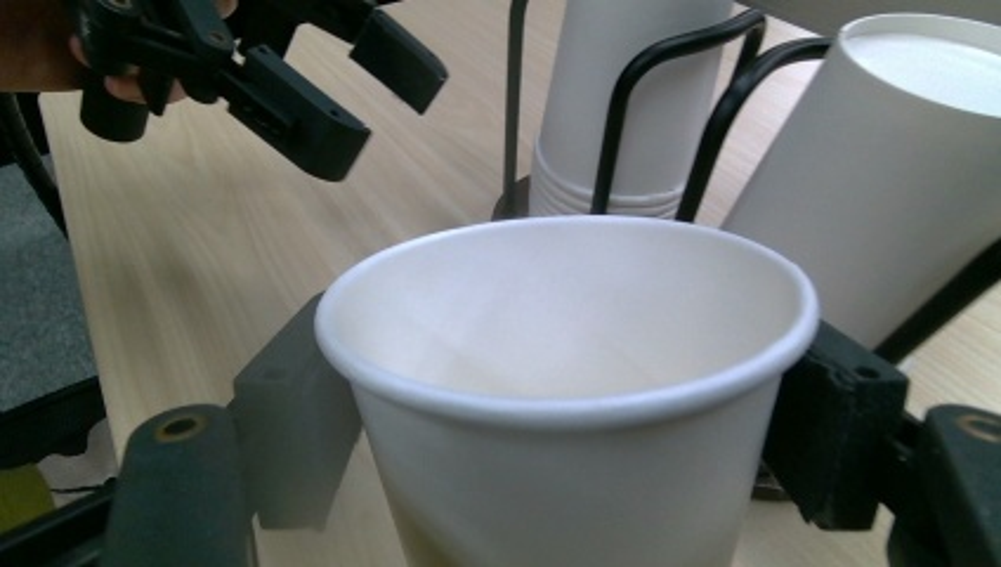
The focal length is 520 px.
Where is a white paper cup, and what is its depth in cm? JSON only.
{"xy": [560, 348], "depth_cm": 9.7}
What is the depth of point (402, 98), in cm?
22.4
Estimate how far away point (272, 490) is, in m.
0.07
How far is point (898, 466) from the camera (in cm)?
6.4
